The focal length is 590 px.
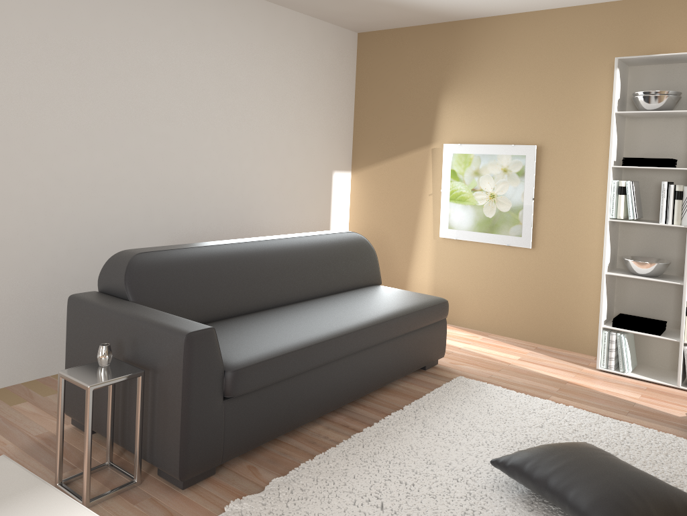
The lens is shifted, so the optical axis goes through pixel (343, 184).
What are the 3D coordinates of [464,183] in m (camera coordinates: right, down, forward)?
(1.03, -0.02, 5.02)

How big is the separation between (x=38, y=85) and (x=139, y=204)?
977 mm

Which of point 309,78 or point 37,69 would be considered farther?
point 309,78

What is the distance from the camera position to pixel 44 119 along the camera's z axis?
341 cm

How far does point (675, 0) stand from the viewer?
4084mm

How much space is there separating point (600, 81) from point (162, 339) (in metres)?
3.59

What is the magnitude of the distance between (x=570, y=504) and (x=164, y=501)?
4.99 ft

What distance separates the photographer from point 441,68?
204 inches

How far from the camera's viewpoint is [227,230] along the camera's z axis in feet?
15.0

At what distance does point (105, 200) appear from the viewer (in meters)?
3.74

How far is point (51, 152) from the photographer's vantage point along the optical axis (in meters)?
3.46

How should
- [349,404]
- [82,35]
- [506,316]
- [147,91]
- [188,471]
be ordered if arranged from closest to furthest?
[188,471] < [349,404] < [82,35] < [147,91] < [506,316]

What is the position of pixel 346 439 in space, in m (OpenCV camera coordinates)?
(0.01, 1.24, 2.88)

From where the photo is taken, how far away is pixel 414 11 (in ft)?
15.9

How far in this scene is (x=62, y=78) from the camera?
3.48 meters

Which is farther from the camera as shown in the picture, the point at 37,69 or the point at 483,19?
the point at 483,19

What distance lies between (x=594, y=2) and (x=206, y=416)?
387 centimetres

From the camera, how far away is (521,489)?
244cm

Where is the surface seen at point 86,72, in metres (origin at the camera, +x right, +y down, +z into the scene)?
(-1.57, -0.68, 3.59)

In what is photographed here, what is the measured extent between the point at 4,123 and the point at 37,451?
1.72m

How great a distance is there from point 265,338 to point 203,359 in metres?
0.53

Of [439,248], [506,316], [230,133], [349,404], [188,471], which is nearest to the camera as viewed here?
[188,471]

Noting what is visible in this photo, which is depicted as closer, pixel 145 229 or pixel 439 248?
pixel 145 229
